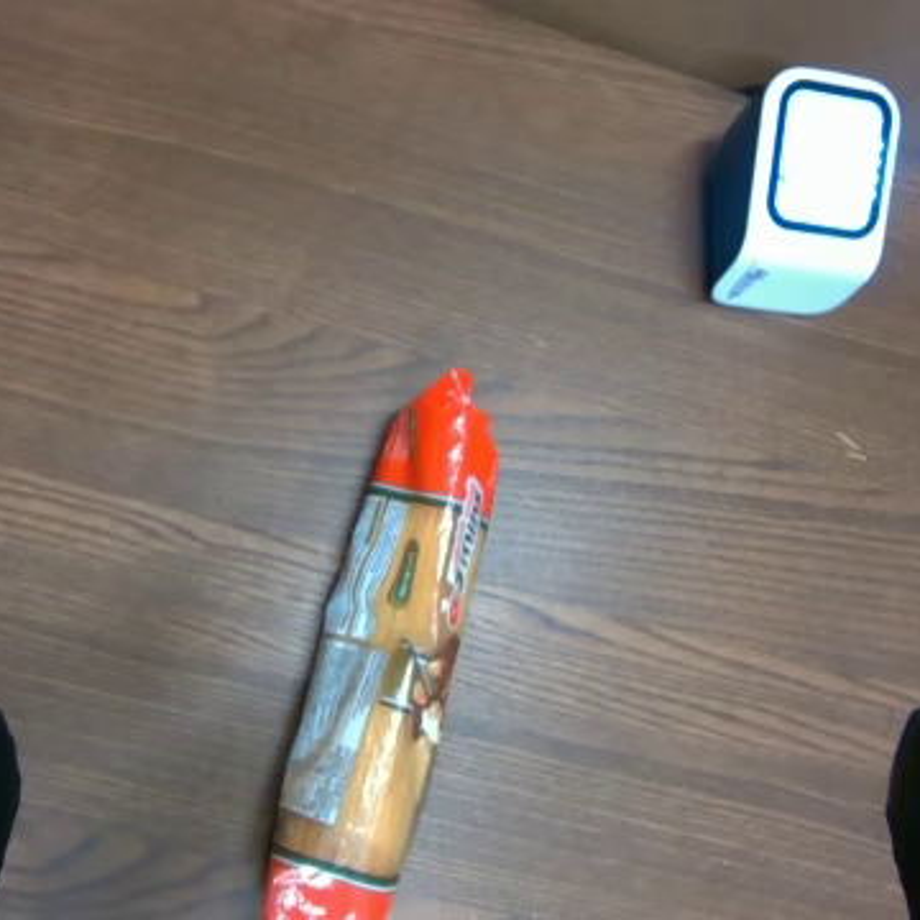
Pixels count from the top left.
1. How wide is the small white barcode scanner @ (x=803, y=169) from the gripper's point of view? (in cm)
My estimate is 10.4 cm.
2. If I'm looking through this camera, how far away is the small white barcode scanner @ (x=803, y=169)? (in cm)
Approximately 47.6 cm.
